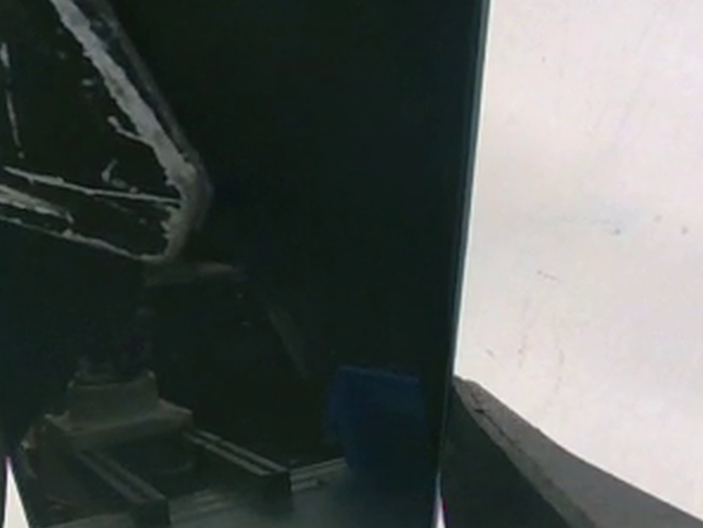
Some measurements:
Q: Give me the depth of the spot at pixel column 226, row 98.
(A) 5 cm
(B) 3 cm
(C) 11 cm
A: (C) 11 cm
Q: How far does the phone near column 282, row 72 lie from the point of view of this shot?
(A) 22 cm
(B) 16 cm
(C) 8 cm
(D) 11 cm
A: (D) 11 cm
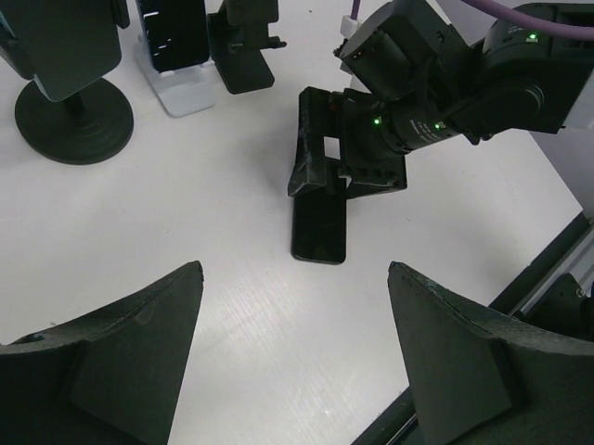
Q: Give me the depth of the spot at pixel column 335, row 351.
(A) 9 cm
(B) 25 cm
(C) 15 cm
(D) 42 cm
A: (D) 42 cm
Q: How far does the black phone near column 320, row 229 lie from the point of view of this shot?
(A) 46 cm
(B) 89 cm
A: (A) 46 cm
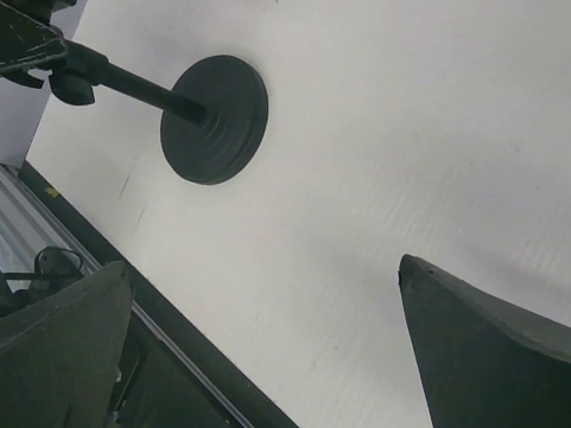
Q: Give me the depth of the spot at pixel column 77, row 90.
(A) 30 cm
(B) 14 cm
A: (A) 30 cm
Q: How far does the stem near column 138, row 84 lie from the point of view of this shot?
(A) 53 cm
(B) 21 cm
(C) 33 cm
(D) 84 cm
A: (C) 33 cm
